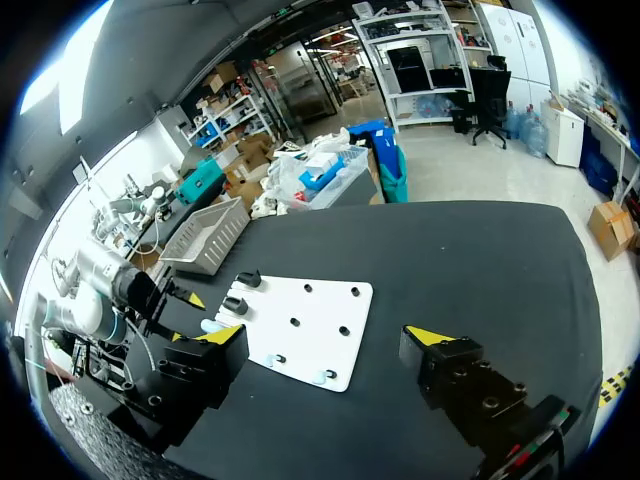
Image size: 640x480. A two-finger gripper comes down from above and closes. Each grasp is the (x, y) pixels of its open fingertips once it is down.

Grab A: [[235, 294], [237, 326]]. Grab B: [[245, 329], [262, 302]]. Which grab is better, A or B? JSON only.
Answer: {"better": "A", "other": "misses"}

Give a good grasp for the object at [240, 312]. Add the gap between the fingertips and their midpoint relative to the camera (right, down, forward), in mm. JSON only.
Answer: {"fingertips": [[234, 319], [245, 297]], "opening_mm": 48, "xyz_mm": [-158, 107, 360]}

